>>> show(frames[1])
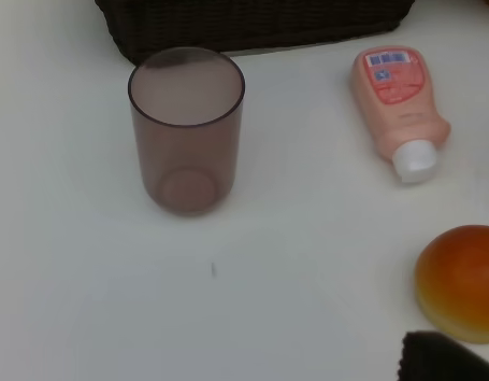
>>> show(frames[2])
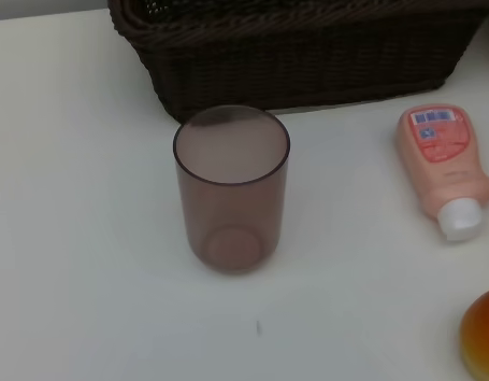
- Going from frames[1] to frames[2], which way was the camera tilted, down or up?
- up
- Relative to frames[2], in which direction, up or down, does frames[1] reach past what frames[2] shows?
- down
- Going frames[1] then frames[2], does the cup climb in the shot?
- no
